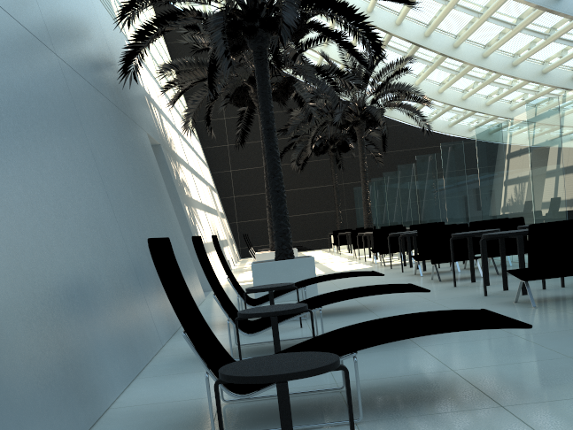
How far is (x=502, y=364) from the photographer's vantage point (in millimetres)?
5395

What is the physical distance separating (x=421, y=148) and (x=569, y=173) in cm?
2584

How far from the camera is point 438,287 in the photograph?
1167cm

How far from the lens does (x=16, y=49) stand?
21.6 feet

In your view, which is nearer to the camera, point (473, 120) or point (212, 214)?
point (212, 214)

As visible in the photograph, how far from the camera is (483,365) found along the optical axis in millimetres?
5426

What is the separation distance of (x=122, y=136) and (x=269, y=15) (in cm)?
324

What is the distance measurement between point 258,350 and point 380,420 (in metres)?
3.17

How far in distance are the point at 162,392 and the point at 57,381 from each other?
1.38 metres

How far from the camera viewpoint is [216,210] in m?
30.3

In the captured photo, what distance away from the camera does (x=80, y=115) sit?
839cm

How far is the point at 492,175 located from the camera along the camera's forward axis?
15.1 metres

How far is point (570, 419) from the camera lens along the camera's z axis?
384 cm

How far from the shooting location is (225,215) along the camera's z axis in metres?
36.9

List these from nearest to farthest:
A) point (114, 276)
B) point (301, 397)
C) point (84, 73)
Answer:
1. point (301, 397)
2. point (114, 276)
3. point (84, 73)

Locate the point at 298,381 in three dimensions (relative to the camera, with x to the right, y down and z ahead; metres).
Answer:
(0.09, 1.22, 5.56)

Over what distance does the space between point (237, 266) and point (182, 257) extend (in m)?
14.9

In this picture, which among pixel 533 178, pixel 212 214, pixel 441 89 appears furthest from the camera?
pixel 441 89

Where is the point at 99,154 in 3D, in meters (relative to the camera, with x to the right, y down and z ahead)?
(-2.09, -0.67, 8.71)

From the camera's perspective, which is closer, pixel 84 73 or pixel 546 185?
pixel 84 73

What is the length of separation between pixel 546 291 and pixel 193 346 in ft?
21.4

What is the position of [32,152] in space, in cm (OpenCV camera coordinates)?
(-191, -46, 584)
